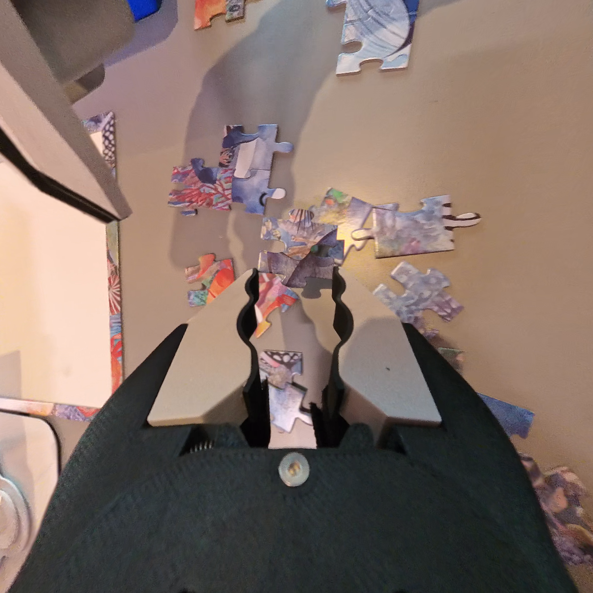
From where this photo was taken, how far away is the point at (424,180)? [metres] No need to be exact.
Approximately 0.16 metres.

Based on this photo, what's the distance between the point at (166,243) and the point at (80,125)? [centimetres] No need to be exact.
Approximately 15 centimetres.

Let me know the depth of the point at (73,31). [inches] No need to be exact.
Approximately 3 inches.

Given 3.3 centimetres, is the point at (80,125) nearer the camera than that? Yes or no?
No.

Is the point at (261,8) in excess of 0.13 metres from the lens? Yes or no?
Yes.

